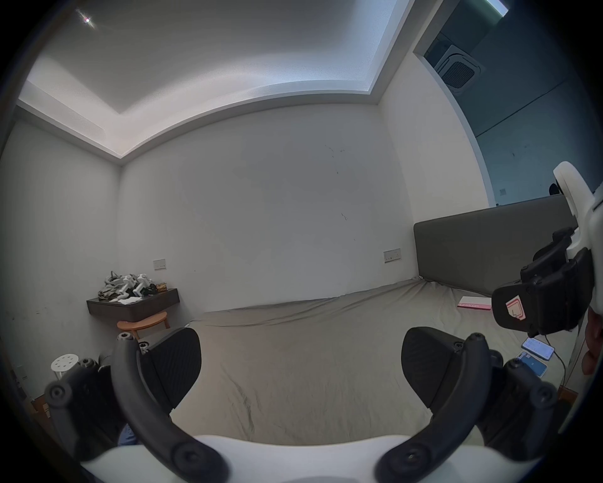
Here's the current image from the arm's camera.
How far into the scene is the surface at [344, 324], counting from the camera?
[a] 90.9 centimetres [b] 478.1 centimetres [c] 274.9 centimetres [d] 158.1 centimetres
[a] 90.9 centimetres
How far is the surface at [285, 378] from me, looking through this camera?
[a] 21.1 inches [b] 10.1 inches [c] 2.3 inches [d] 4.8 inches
[a] 21.1 inches
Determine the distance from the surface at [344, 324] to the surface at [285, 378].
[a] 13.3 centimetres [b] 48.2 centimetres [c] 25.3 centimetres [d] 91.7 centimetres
[b] 48.2 centimetres
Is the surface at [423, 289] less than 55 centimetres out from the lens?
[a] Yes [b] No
[b] No
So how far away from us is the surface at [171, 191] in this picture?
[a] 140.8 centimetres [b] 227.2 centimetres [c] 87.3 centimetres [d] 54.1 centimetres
[a] 140.8 centimetres
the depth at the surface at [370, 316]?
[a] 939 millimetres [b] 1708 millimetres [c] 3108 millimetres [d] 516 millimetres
[a] 939 millimetres
